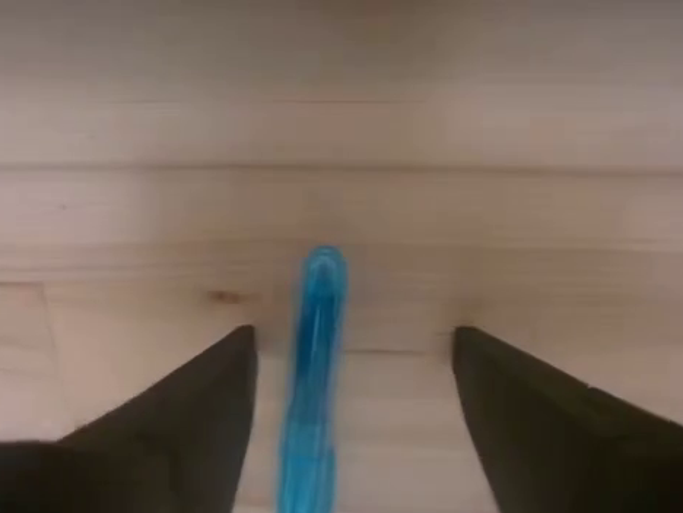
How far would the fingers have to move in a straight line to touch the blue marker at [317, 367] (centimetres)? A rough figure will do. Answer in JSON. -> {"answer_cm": 1}
